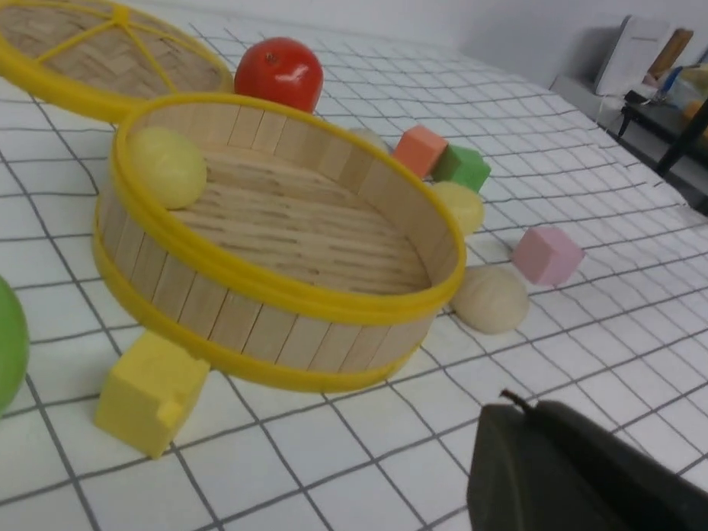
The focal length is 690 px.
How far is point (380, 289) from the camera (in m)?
0.41
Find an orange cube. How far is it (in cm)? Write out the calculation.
Location: (422, 145)
Edges: (401, 138), (437, 161)
Span in pixels = √((437 - 401)² + (161 - 138)²) = 43 px
Real span ≈ 3.9 cm
Distance = focal length × real span / span in pixels = 690 × 3.9 / 43 = 62.6 cm
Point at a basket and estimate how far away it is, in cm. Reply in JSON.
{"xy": [286, 318], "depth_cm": 32.8}
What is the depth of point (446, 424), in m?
0.38
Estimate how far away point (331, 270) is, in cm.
41.1
